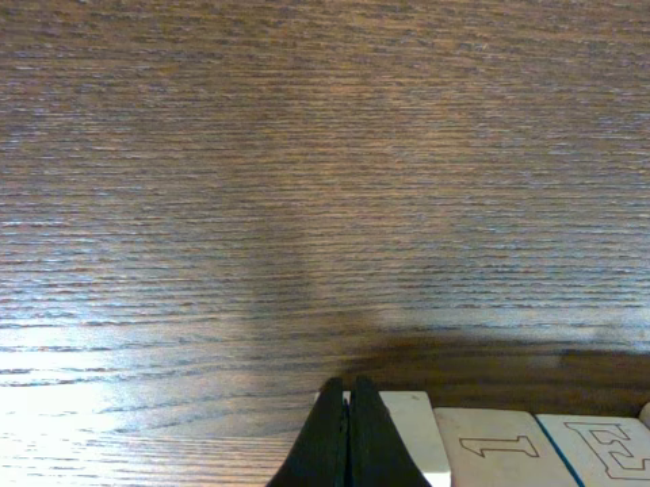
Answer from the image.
Q1. Out of point [308, 129] and point [11, 445], which is closer in?
A1. Point [308, 129].

Q2. Find the real distance, not the image one, between point [508, 250] and point [536, 165]. A rough figure will do.
A2. Roughly 2 cm.

Q3. When you look at this picture and think about how far things are from the camera, which would you say is nearer, point [508, 250] or point [141, 467]?
A3. Point [508, 250].

